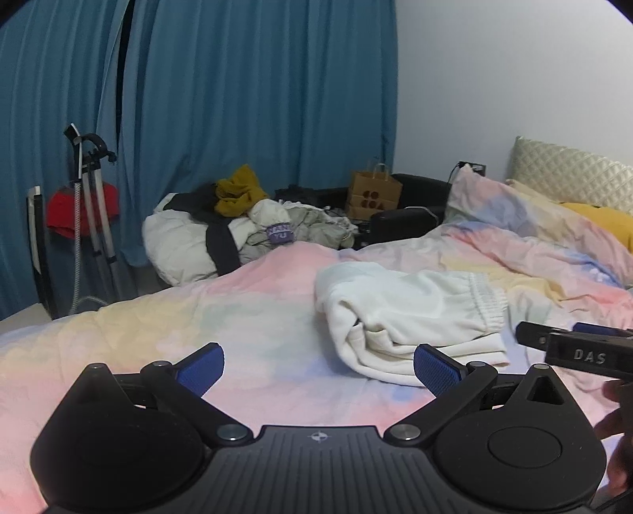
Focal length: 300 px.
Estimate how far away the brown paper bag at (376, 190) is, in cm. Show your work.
Real span ≈ 34.9 cm
Opposite edges: (346, 201), (400, 182)
Span in pixels = √((400 - 346)² + (201 - 182)²) = 57 px
Depth = focal length × real span / span in pixels = 300 × 34.9 / 57 = 183.7 cm
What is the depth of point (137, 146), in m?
1.239
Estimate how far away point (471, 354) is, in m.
0.438
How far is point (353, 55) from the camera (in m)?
1.485
